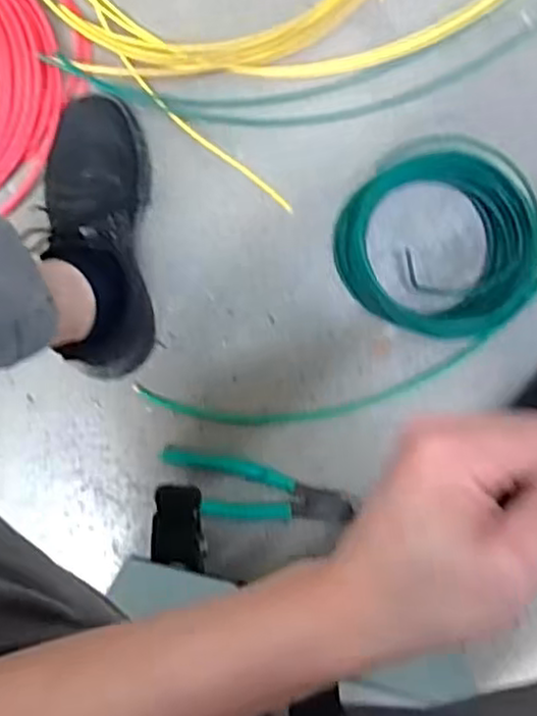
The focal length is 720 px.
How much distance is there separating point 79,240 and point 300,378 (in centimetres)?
26.6

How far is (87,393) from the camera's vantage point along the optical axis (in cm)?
75.2

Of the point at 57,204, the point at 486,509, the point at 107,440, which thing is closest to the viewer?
the point at 486,509

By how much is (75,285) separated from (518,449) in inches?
16.35

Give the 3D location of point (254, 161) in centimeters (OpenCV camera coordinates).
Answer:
(-1.5, -20.2, 72.5)

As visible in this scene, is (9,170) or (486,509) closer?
(486,509)

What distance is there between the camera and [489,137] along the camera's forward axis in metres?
0.72

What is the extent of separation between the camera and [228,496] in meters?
0.75

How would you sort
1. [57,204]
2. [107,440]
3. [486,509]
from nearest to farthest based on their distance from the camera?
1. [486,509]
2. [57,204]
3. [107,440]

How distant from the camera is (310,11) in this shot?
0.70 m

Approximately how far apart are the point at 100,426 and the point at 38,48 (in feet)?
1.29

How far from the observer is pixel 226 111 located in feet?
2.36

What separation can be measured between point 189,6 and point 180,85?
0.266 ft

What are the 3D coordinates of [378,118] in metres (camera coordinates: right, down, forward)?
(0.110, -0.240, 0.714)

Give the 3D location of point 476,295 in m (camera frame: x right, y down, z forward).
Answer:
(0.206, -0.065, 0.739)

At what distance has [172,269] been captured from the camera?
2.422 feet

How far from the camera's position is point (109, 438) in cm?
76.0

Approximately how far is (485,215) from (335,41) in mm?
229

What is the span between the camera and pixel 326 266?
73.4cm

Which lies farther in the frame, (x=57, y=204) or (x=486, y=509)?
(x=57, y=204)

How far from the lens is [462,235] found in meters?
0.73

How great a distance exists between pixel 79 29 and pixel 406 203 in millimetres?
380

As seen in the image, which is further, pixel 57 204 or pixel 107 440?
pixel 107 440
